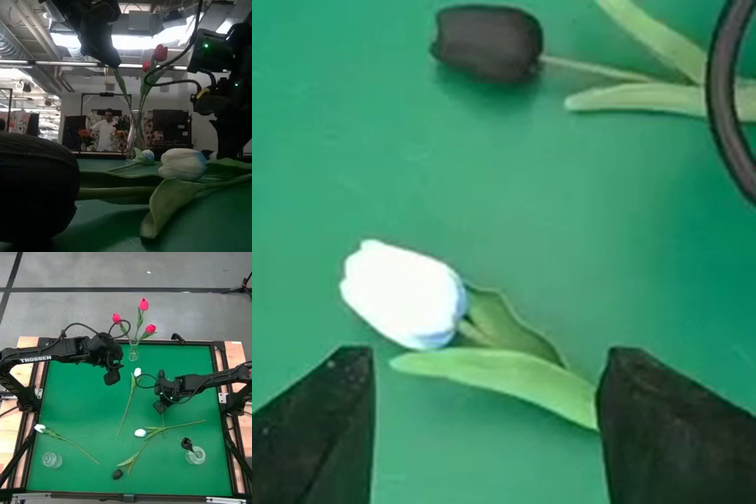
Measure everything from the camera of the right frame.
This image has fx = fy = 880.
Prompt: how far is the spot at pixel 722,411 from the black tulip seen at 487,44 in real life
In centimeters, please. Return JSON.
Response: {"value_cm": 30.7}

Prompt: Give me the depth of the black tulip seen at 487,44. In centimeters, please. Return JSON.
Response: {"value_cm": 37.5}

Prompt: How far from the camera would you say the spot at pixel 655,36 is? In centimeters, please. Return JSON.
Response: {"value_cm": 38.2}

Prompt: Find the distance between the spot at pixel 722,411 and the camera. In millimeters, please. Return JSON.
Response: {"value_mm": 87}

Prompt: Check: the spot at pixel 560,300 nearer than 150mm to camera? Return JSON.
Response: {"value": false}

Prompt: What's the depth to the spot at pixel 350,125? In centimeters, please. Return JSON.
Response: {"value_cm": 38.8}

